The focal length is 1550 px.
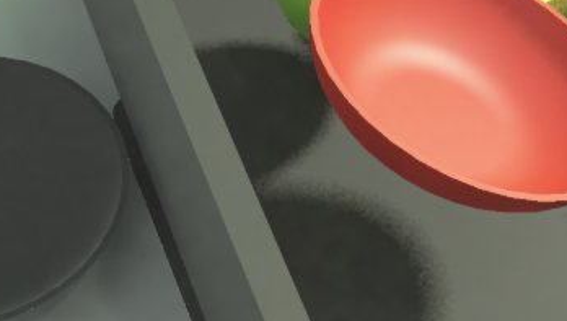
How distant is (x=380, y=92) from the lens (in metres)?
0.59

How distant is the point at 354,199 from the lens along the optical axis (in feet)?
2.17

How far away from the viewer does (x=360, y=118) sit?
53.2 cm

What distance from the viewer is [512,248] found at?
0.65 meters

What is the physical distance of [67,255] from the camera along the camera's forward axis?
0.64 meters

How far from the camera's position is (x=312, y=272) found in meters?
0.64
